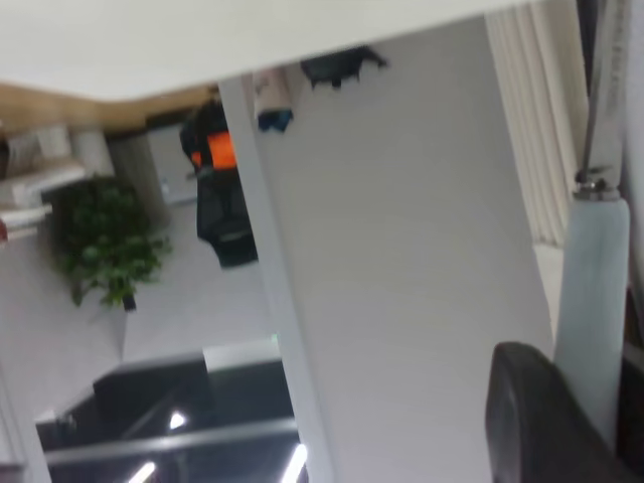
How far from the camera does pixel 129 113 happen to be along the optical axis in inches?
181.11

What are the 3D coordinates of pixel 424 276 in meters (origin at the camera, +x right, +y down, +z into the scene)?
(0.243, 0.070, 1.566)

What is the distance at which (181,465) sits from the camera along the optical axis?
4703 millimetres

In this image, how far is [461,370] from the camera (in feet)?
5.267

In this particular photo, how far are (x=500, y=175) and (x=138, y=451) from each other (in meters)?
4.135

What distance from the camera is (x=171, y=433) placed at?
4.740 meters

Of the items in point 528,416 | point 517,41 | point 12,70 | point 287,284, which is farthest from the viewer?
point 287,284

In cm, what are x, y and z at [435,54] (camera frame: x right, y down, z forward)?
(24.6, -44.9, 143.3)

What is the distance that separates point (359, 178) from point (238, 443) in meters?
3.551

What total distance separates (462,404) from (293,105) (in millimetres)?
889

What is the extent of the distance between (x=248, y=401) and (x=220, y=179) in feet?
6.424

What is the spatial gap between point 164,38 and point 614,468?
459mm

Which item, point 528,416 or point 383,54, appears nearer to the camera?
point 528,416

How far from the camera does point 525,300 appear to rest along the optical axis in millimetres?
1519

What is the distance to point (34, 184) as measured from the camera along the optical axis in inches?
183.34

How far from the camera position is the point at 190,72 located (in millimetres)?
586

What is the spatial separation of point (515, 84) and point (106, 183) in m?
4.374

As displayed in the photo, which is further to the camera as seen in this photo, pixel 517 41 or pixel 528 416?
pixel 517 41

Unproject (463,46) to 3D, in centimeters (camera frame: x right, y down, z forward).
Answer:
(30.7, -46.2, 141.5)

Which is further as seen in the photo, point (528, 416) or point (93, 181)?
point (93, 181)

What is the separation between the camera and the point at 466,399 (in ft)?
5.317

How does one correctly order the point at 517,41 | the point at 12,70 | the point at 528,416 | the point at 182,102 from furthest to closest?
the point at 182,102, the point at 517,41, the point at 12,70, the point at 528,416

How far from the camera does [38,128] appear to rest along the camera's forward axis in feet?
14.820
